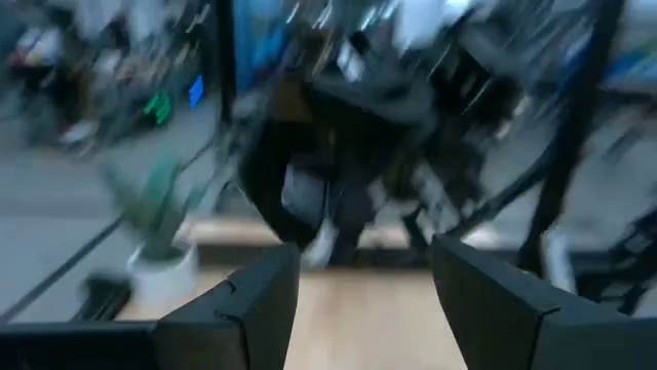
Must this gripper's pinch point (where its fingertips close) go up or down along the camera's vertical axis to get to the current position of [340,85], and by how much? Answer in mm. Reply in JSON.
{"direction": "up", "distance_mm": 77}

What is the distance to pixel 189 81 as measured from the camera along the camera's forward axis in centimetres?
439.6

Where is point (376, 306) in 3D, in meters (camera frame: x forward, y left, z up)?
(0.547, -0.074, -0.196)

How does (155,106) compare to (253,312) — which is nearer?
(253,312)

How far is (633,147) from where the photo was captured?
2970mm

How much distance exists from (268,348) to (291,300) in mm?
19

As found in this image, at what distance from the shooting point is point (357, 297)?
0.566 meters

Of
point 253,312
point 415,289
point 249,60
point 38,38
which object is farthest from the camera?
point 38,38

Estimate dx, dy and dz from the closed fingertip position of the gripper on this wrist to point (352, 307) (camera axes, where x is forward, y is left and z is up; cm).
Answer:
(43.3, -2.5, -17.7)

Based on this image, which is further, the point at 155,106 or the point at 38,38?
the point at 155,106

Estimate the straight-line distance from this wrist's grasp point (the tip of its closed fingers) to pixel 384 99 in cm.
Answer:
12.2

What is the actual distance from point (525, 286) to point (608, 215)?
2994mm

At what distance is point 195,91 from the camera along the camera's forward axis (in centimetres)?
447.5

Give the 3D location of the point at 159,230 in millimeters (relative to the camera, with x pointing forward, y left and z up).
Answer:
(495, 257, -64)

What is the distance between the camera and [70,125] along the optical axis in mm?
3757

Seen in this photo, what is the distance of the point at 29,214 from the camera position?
2428mm

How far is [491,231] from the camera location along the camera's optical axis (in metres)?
0.751

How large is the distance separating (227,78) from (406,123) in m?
0.872

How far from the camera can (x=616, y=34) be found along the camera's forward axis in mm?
494

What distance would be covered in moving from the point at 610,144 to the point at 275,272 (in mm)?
3803

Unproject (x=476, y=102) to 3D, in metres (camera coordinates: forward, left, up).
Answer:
(0.226, -0.099, 0.058)

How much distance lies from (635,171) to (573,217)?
1164mm

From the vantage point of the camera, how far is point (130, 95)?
4.061m

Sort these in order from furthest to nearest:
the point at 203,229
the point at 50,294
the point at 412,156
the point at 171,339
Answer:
the point at 50,294 → the point at 203,229 → the point at 412,156 → the point at 171,339

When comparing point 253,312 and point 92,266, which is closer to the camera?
point 253,312

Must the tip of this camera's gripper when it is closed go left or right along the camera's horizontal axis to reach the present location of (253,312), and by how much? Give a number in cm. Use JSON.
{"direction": "left", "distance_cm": 2.5}

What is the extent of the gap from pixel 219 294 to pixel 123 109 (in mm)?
4821
